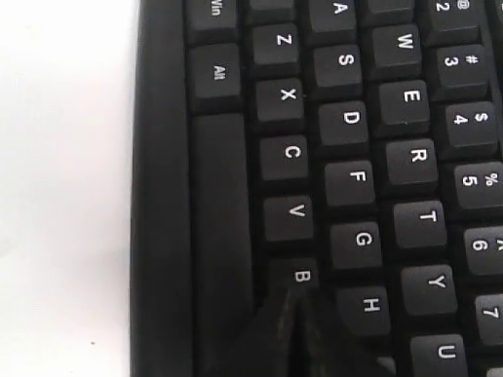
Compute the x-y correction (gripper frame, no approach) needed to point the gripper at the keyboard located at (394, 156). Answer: 3.0 cm to the right, then 4.0 cm up
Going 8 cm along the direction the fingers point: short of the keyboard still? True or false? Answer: False
